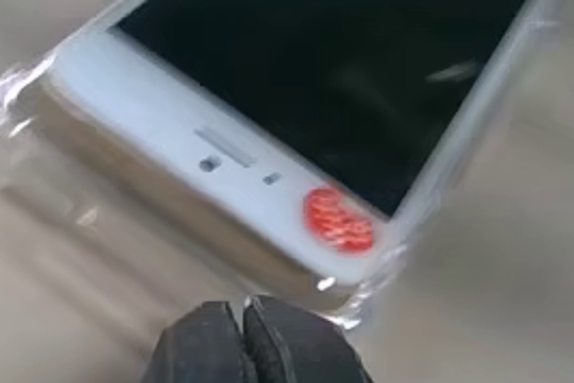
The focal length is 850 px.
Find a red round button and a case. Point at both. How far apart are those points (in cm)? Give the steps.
Red round button: at (338, 220), depth ≈ 12.1 cm
Case: at (39, 158), depth ≈ 11.9 cm
Offset across the image ≈ 4.3 cm
Depth offset = 12.1 − 11.9 = 0.2 cm
Straight-line distance = √(offset across the image² + depth offset²) = √(4.3² + 0.2²) = 4.3 cm
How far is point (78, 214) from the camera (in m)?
0.115
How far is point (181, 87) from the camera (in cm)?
13.0
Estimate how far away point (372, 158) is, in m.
0.131
